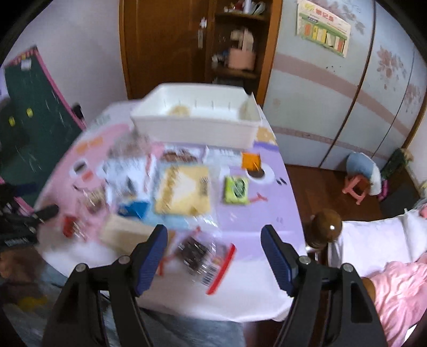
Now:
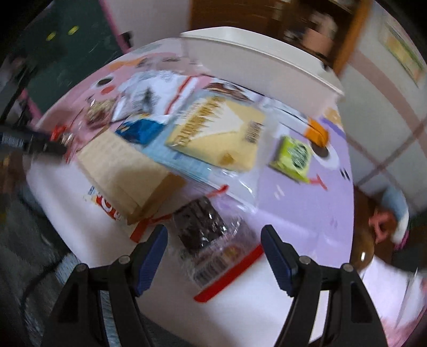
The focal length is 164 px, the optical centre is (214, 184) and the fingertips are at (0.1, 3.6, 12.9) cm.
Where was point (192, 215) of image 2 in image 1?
[187, 249]
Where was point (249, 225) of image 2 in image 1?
[220, 243]
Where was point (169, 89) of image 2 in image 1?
[141, 173]
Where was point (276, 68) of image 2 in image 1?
[207, 125]
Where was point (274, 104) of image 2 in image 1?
[213, 152]
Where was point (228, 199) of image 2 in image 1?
[202, 233]
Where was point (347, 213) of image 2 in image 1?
[290, 208]
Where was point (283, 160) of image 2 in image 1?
[228, 196]
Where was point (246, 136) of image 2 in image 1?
[200, 191]
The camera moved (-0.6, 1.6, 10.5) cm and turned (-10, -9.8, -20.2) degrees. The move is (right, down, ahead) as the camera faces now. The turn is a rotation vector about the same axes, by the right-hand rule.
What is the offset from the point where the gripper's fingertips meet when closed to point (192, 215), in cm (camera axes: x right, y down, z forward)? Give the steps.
In image 1: (187, 249)
Lens distortion: small
With the camera's turn undone = (187, 249) rotated by (10, 9.8, 20.2) degrees = (201, 210)
Parallax in x = 201 - 192 = 9 px, too small to triangulate
Depth ≈ 12.9 cm
Right of the camera ≈ -1.7 cm
Down from the camera ≈ 2.6 cm
Offset = (right, down, depth) - fingertips = (-1.7, 2.6, 12.9) - (0.1, 3.6, 12.9) = (-1.8, -1.0, 0.0) cm
Would the fingertips close on that exact spot? maybe
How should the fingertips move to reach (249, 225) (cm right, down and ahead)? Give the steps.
In image 1: (220, 243)
Lens distortion: too large to triangulate
Depth ≈ 14.9 cm
Right of the camera ≈ 3.4 cm
Down from the camera ≈ 4.0 cm
Offset = (right, down, depth) - fingertips = (3.4, 4.0, 14.9) - (0.1, 3.6, 12.9) = (3.3, 0.4, 2.0) cm
Would the fingertips close on that exact spot? no
